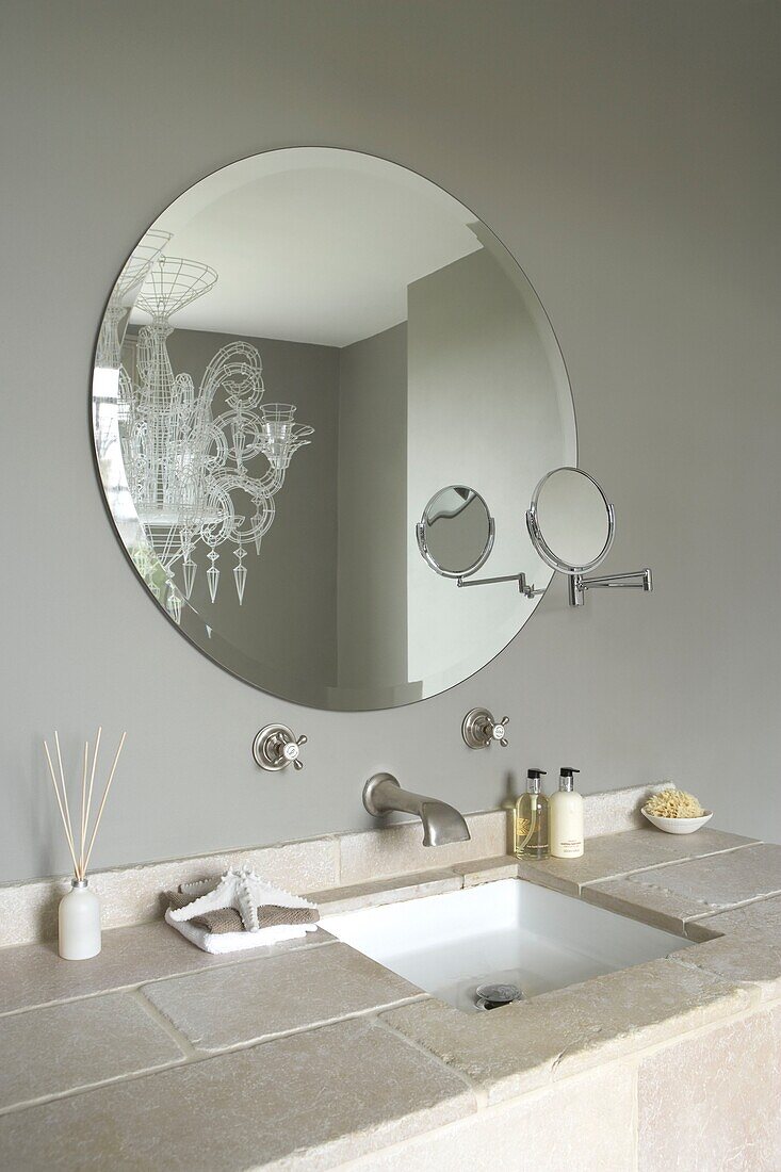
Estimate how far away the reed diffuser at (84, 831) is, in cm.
132.4
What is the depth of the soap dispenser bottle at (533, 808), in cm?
185.2
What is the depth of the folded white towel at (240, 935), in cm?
137.6
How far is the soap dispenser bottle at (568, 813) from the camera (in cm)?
183.3
